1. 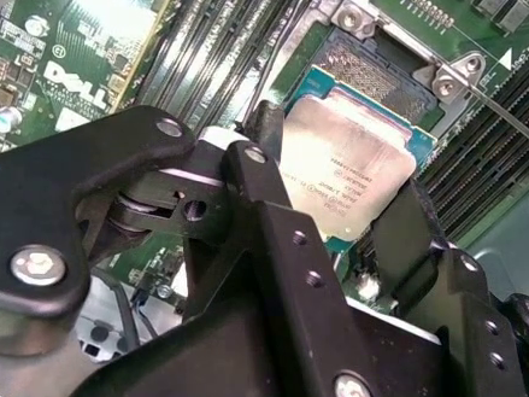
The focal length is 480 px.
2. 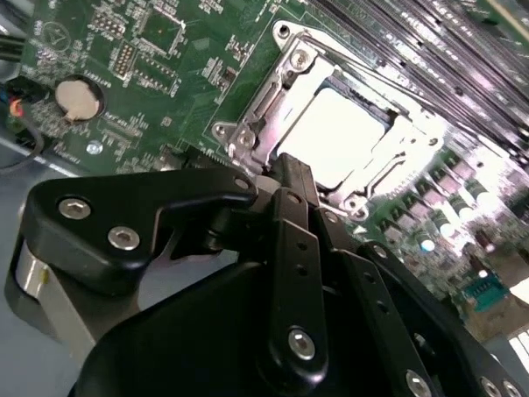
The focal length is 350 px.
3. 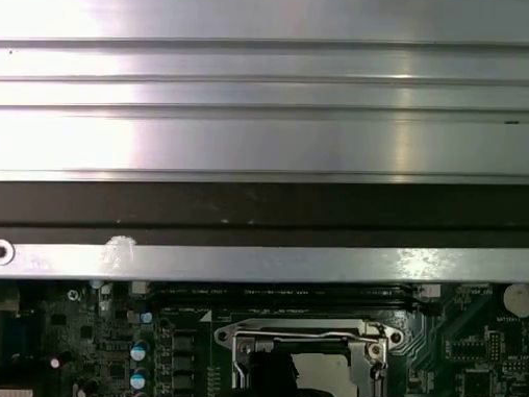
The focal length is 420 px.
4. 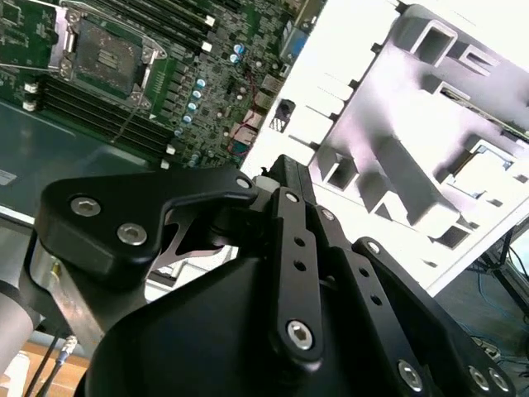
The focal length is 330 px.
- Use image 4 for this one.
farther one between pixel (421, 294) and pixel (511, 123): Pixel (511, 123).
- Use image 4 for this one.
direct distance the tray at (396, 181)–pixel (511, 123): 0.15 m.
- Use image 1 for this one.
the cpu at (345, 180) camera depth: 0.15 m.
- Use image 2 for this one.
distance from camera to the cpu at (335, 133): 0.17 m.
